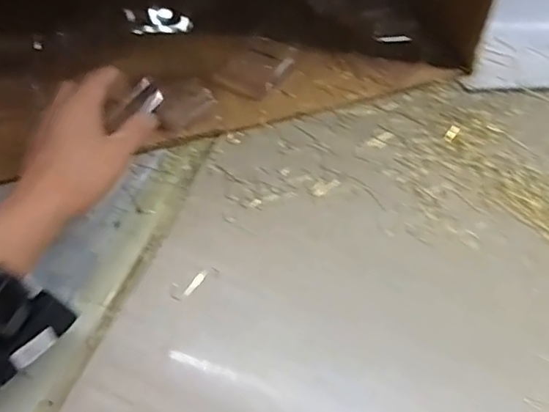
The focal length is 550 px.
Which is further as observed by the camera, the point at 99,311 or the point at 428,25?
the point at 428,25

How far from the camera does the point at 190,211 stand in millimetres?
501

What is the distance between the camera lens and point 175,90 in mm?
552

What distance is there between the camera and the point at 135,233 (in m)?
0.489

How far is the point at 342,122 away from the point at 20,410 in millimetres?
385

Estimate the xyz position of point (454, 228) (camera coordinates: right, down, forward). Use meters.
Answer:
(0.158, 0.020, 0.481)

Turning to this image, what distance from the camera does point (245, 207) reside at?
0.504 metres

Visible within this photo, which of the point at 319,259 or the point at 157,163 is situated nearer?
the point at 319,259

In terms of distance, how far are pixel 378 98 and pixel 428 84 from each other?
5.9cm

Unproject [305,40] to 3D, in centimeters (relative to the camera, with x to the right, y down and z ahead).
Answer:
(3.5, -19.0, 62.6)

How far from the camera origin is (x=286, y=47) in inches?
24.38

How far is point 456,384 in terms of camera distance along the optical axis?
0.396 m

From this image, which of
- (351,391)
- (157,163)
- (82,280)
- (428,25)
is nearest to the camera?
(351,391)

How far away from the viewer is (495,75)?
60.4cm

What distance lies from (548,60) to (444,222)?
0.274 m

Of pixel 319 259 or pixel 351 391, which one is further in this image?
pixel 319 259

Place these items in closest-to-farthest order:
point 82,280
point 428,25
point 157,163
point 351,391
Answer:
point 351,391 → point 82,280 → point 157,163 → point 428,25

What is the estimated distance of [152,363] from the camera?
424mm

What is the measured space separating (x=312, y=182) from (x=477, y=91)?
0.222 metres

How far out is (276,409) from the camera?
41.5 cm

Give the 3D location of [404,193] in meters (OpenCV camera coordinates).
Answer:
(0.121, -0.012, 0.506)

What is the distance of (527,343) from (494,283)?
54 mm

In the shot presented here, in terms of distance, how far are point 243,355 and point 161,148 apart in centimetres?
23.0
